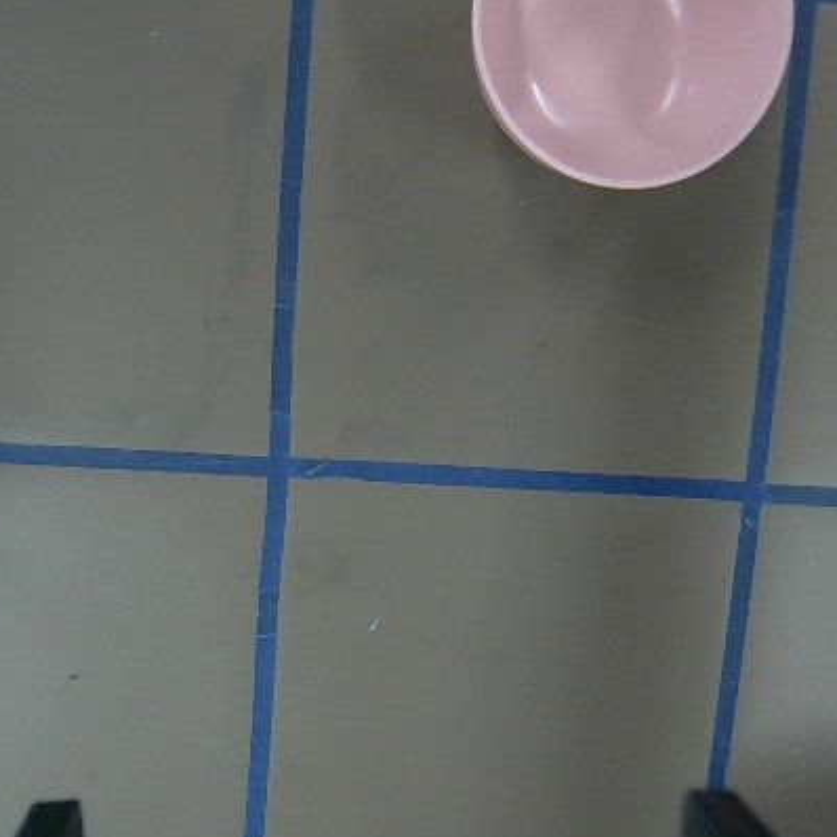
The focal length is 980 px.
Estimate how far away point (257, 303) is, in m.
0.46
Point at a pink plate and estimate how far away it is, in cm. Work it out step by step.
Position in the image: (625, 70)
Edge pixels: (478, 74), (781, 74)
Span in the image = 781 - 478 = 303 px
Physical span ≈ 12.8 cm
Depth = focal length · physical span / span in the image = 980 · 12.8 / 303 = 41.4 cm
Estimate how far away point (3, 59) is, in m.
0.44
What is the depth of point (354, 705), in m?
0.48
